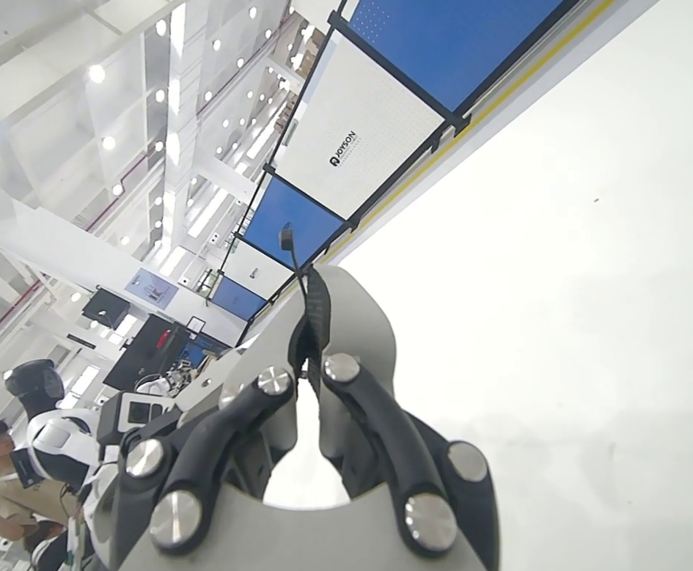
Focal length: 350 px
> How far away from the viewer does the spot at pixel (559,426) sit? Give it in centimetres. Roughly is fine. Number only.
20
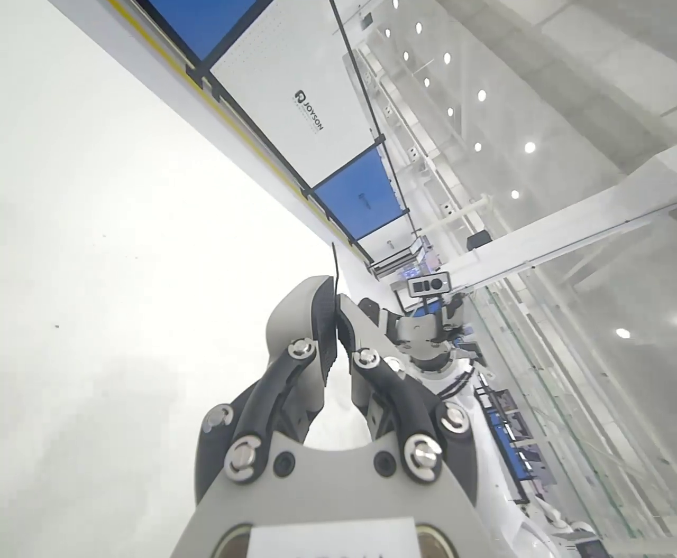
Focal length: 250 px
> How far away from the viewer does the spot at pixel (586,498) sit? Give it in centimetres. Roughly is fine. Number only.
375
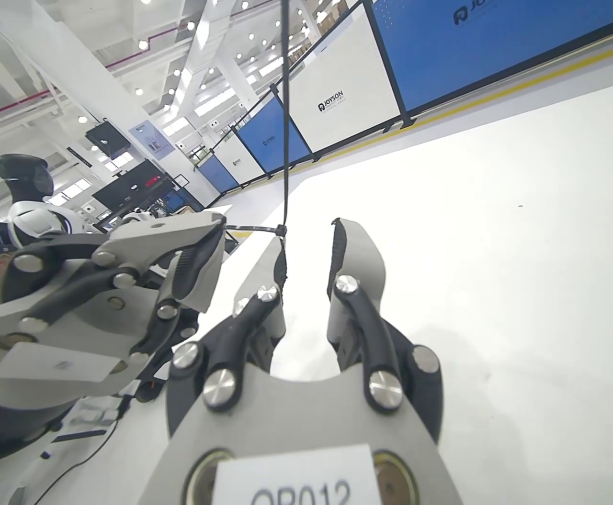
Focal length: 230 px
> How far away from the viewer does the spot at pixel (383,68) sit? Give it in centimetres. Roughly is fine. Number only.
196
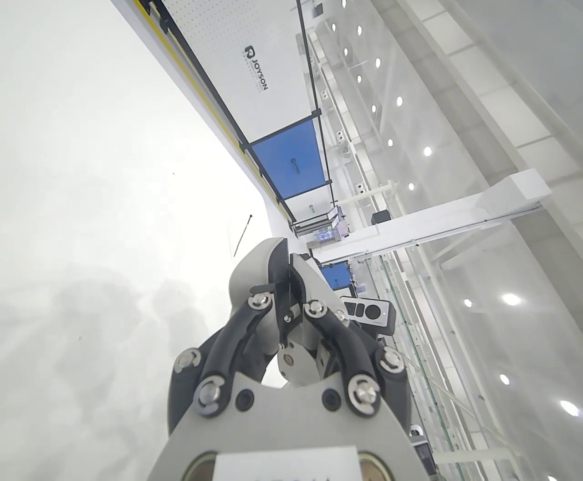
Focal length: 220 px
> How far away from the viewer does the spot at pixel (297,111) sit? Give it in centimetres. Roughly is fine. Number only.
220
